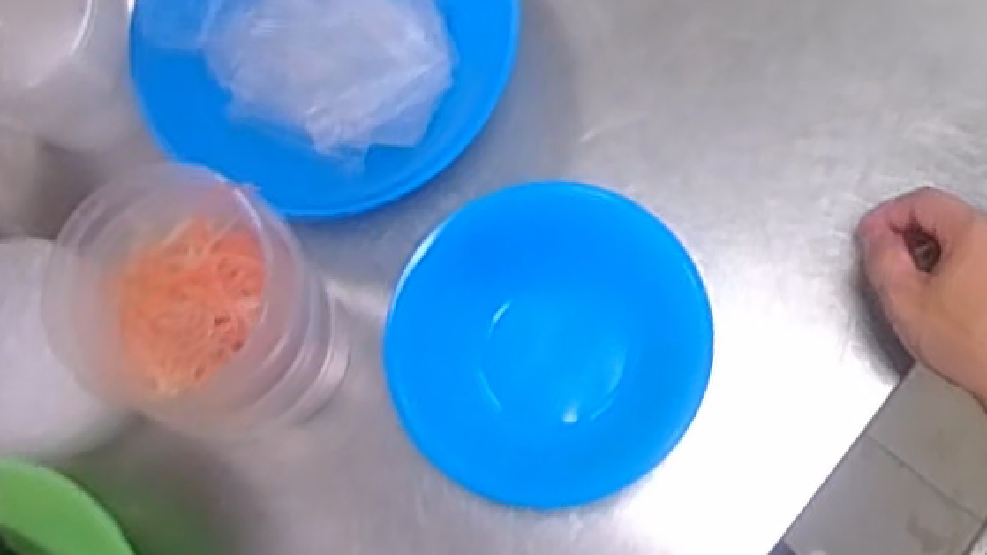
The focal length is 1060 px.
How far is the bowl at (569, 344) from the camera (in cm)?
58.3
